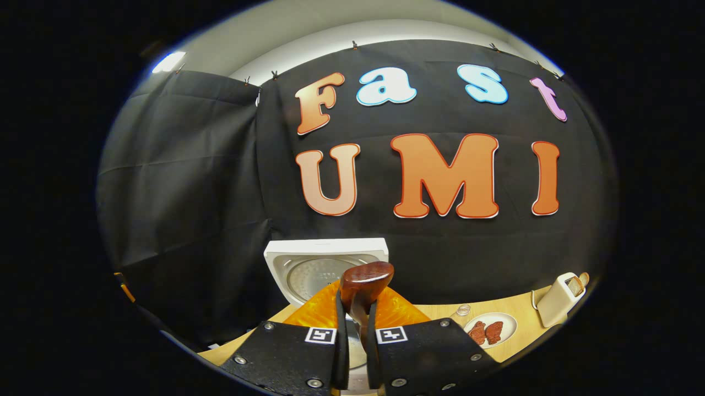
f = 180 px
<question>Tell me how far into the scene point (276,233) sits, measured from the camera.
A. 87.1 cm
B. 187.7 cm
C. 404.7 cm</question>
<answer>A</answer>
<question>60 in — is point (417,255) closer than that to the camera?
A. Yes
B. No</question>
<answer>A</answer>
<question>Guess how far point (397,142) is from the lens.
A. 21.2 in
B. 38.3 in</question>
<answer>A</answer>
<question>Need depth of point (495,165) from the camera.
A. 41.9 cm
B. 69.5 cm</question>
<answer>A</answer>
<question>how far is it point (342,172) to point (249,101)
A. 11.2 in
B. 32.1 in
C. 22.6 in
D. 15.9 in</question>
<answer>B</answer>
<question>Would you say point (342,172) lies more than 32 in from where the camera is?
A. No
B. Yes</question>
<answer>A</answer>
